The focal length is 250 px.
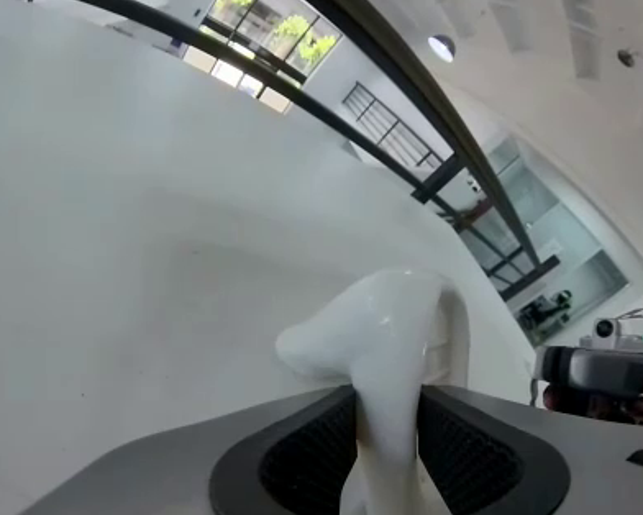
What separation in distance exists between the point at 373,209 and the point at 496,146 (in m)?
5.659

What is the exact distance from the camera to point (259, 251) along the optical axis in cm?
20.0

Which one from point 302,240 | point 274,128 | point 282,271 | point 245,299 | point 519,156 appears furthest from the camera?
point 519,156

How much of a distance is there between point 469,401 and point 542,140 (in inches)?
203.21

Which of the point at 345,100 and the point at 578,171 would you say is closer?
the point at 578,171

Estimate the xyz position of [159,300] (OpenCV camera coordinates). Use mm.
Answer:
(-86, 22, 125)

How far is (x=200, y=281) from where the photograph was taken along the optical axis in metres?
0.150

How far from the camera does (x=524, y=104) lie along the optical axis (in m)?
3.236

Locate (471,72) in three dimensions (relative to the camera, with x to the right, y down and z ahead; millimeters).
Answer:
(3049, -4189, 4089)

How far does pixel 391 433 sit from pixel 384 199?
474 millimetres

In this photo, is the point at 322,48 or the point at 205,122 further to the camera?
the point at 322,48

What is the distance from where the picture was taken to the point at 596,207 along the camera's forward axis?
91.92 inches

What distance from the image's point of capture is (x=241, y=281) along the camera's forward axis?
17.1cm

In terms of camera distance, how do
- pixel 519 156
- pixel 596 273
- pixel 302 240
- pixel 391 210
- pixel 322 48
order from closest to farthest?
pixel 302 240 < pixel 391 210 < pixel 596 273 < pixel 519 156 < pixel 322 48

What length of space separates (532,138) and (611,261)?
338.1 cm

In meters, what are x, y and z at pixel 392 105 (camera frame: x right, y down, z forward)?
(1.685, -3.995, 5.722)

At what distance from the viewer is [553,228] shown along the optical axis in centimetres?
404.6

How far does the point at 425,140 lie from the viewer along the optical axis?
5.204 m

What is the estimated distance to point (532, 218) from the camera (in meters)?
4.416

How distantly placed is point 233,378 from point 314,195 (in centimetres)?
24.7

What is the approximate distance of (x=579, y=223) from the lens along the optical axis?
357.4 centimetres

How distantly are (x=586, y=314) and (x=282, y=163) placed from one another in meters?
6.729

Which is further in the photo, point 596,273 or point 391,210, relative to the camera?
point 596,273
